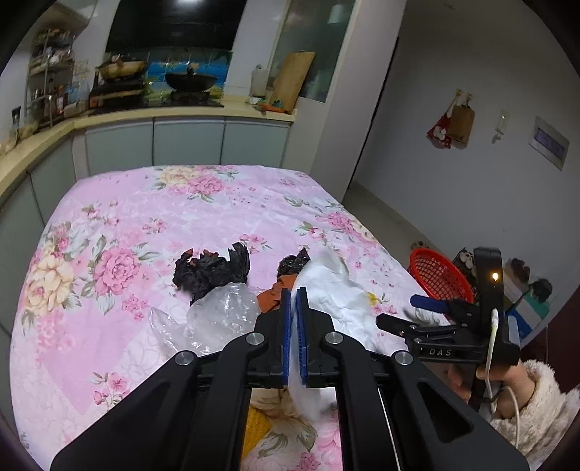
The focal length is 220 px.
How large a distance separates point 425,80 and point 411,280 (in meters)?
2.293

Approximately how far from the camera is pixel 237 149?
1.111 meters

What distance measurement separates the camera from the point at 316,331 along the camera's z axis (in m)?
0.088

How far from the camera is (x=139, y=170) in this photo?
0.420 metres

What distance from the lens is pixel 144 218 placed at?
32.2cm

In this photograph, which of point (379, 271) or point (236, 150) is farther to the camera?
point (236, 150)

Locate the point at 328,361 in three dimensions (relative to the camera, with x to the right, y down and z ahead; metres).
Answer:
(0.014, 0.044, 0.073)

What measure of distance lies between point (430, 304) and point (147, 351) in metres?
0.347

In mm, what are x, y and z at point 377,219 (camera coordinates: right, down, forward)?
(888, -217, 2137)

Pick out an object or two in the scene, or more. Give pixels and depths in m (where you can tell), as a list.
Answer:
- white plastic bag (333, 289)
- pink floral tablecloth (119, 224): 0.291 m
- rust-brown scrap (274, 295)

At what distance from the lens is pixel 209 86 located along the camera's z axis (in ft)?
3.299

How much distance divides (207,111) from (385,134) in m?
1.953

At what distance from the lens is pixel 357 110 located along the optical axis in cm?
97.5

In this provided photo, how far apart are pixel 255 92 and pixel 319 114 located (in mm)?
682

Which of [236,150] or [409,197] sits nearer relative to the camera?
[236,150]

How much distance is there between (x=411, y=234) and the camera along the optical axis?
206.2cm

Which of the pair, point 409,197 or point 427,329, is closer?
point 427,329

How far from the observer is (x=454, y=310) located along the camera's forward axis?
21.3 centimetres
